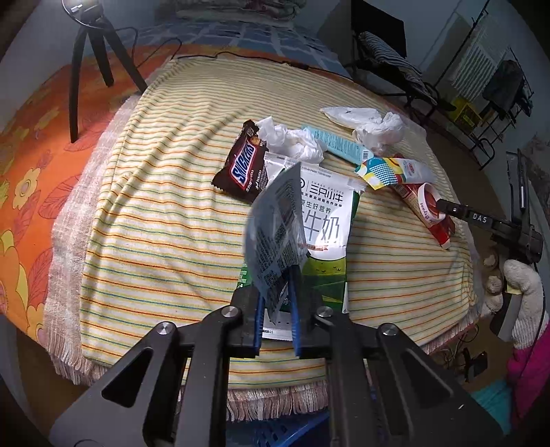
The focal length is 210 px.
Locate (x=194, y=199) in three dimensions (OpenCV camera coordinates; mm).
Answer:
(-69, -15, 170)

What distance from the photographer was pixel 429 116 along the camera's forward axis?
128.7 centimetres

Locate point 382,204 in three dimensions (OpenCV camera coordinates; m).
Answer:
(0.132, -0.017, 0.239)

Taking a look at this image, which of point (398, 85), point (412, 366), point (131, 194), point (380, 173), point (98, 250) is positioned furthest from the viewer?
point (398, 85)

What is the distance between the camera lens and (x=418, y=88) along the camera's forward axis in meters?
0.781

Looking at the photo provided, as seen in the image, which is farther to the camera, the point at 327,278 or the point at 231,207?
the point at 231,207

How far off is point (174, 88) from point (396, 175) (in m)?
0.322

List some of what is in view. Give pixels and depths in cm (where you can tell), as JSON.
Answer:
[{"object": "wire rack", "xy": [491, 126]}, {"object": "striped cloth", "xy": [154, 213], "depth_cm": 15.4}, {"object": "black cable", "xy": [240, 57]}, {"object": "white-and-green milk pouch", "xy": [327, 220], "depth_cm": 15.9}, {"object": "ring", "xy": [426, 203]}, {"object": "grey-blue printed wrapper", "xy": [275, 220], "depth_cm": 9.0}]

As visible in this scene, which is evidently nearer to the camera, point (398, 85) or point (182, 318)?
point (182, 318)

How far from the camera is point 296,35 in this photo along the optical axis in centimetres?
79.9

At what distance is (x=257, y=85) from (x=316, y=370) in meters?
0.366

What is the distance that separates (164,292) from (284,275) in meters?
0.090

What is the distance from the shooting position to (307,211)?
0.162m

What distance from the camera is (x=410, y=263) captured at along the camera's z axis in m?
0.208

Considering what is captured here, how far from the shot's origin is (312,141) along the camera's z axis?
0.198 metres

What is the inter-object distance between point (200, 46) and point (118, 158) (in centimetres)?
42.7

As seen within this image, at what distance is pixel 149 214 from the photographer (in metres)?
0.153

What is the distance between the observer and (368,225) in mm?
214
